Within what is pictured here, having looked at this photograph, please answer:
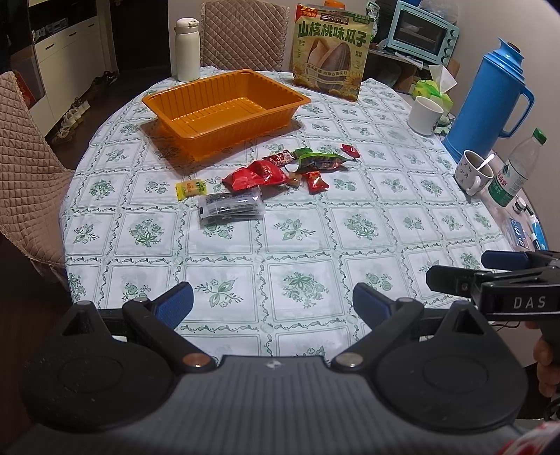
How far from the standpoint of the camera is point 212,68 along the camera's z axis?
0.738 meters

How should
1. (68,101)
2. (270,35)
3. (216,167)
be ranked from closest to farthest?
(216,167), (270,35), (68,101)

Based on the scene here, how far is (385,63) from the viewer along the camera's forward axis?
1.225 metres

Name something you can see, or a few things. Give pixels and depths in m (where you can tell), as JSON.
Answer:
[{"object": "green wrapper", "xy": [320, 161], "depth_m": 0.410}, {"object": "small yellow candy", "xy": [191, 189], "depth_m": 0.363}, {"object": "empty orange tray", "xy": [195, 102], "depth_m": 0.503}, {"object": "blue thermos", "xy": [490, 102]}, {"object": "lone red candy", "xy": [350, 150], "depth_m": 0.452}, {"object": "water bottle", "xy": [515, 170]}]

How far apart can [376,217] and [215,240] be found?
241mm

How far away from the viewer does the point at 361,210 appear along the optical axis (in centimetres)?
38.6

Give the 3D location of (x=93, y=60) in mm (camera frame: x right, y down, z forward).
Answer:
(-1943, -1745, 1910)

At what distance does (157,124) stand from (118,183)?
0.178 metres

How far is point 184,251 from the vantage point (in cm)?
31.0

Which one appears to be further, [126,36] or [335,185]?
[126,36]

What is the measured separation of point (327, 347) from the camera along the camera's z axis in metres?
0.256

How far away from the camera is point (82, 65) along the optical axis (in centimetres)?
172.9

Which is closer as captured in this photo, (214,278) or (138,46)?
(214,278)

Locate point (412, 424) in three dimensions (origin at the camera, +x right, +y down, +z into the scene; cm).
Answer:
(2.8, 4.1, 3.5)

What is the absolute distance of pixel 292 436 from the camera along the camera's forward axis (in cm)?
3.7

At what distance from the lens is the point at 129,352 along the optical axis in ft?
0.185

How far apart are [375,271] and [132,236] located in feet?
1.072

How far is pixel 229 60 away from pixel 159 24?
1941 millimetres
